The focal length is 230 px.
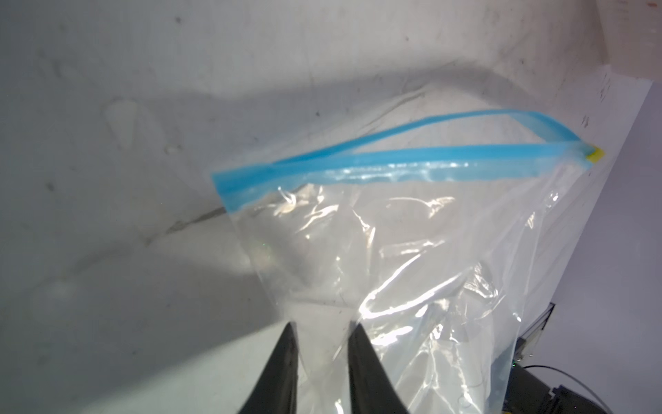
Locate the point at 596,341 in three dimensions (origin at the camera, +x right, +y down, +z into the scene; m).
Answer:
(0.642, 0.303, 0.550)

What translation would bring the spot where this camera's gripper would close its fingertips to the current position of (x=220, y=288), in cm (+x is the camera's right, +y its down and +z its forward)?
(-3.7, -2.3, -1.1)

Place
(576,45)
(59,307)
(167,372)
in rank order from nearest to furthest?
(59,307) < (167,372) < (576,45)

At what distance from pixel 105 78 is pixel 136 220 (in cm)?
3.3

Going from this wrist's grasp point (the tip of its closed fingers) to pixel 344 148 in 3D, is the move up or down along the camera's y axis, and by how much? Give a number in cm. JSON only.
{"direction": "up", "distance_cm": 7.1}

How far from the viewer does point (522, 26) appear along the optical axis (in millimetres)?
132

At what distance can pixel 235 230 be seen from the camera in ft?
0.260

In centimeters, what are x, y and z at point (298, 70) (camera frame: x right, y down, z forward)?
(-0.8, -3.8, 7.2)

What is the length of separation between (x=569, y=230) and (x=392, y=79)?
526 millimetres

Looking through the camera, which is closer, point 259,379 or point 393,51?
point 259,379

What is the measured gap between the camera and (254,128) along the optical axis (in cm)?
7.1

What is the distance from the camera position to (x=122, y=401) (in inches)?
3.03

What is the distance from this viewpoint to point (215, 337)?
0.291ft

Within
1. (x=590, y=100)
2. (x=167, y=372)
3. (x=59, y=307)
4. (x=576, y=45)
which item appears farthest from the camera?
(x=590, y=100)

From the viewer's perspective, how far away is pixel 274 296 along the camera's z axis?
97mm

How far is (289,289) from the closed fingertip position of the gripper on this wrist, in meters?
0.023

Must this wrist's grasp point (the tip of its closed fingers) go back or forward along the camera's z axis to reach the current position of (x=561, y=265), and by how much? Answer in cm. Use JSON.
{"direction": "forward", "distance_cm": 38.9}

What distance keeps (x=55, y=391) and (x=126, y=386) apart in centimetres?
1.7

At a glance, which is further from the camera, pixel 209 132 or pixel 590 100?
pixel 590 100

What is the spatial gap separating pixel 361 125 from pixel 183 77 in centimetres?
5.9

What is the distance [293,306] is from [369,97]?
0.087m

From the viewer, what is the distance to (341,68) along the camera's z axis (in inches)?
3.12

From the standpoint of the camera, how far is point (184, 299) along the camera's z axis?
7.8 centimetres

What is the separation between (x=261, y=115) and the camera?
71 millimetres

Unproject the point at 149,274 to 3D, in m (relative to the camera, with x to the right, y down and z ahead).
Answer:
(-0.052, 0.020, 0.069)

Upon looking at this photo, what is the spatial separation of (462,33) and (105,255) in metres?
0.154

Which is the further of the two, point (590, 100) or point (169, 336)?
point (590, 100)
